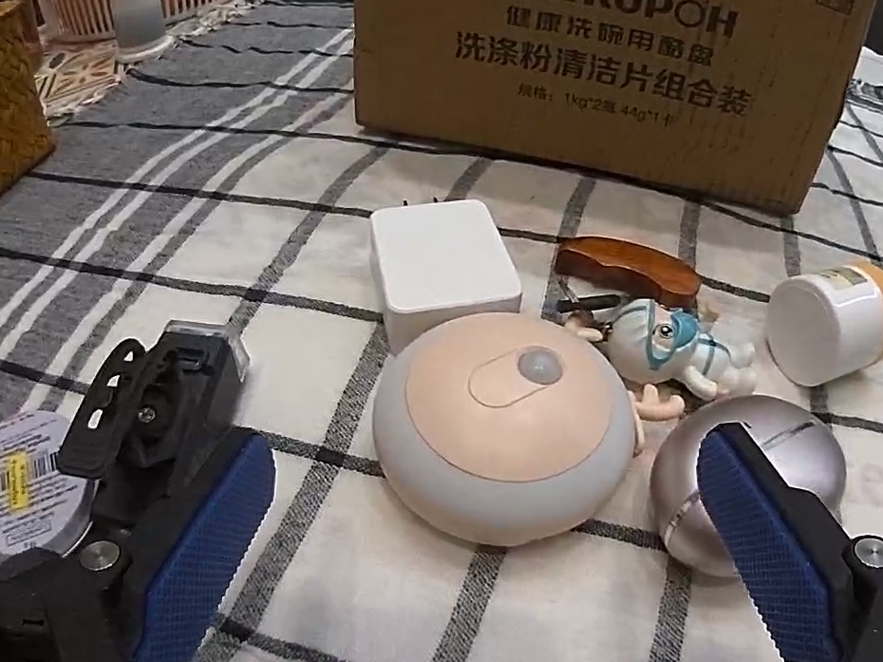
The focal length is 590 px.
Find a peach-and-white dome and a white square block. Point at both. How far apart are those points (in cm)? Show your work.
Peach-and-white dome: at (504, 435), depth ≈ 13.5 cm
White square block: at (442, 269), depth ≈ 19.0 cm
Difference across the image ≈ 4.3 cm
Depth difference = 19.0 − 13.5 = 5.5 cm
Total distance = √(difference across the image² + depth difference²) = √(4.3² + 5.5²) = 7.0 cm
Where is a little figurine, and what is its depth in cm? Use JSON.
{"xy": [675, 354], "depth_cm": 17.3}
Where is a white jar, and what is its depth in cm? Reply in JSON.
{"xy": [836, 321], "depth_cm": 16.6}
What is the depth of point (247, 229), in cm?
23.3
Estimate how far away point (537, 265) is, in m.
0.229
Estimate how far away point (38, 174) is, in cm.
25.8
